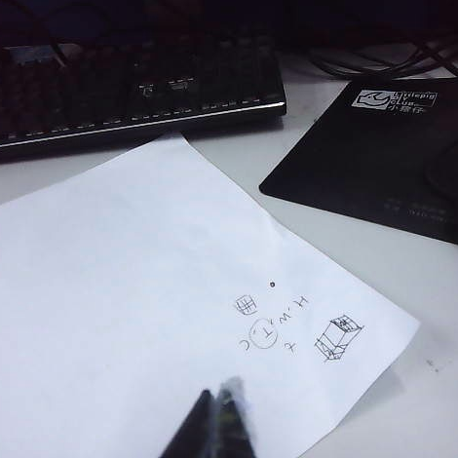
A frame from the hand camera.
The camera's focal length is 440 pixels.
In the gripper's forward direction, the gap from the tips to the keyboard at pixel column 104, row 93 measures 35.5 centimetres.
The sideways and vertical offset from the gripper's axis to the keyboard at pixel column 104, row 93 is 14.1 centimetres left and 3.3 centimetres down.
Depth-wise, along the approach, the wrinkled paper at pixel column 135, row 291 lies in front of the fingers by 14.9 centimetres.
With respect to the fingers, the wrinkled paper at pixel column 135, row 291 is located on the left.
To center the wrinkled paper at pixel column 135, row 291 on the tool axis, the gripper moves 6.9 centimetres left and 9.9 centimetres down.
